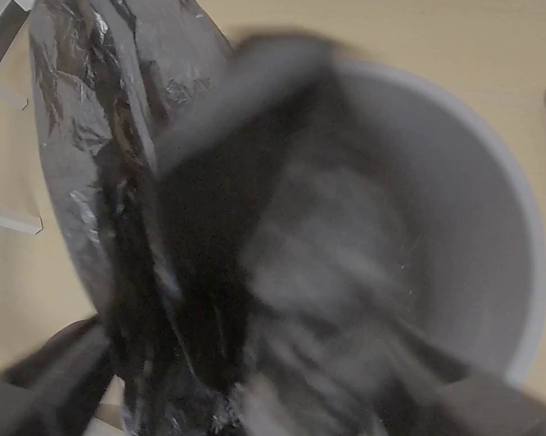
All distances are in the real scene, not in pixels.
Measured point to point, the point at (312, 15) and the point at (491, 169) are 45.2 centimeters apart.
From the lens, the point at (491, 169) is about 13.1 centimeters away.
In this image, the depth of the point at (393, 120) is roughly 16.3 centimeters.
The distance of the point at (48, 310) from the point at (14, 204) is about 25.4 centimeters.
The segment joining the point at (393, 120) and the point at (24, 340) has a length of 65.7 centimeters.
When the point at (487, 204) and the point at (24, 340) are compared by distance to the camera, the closer is the point at (487, 204).
In this image, the depth of the point at (48, 310) is roughly 42.2 centimeters.
From the viewpoint of this photo, the point at (312, 15) is 43.7 centimeters away.
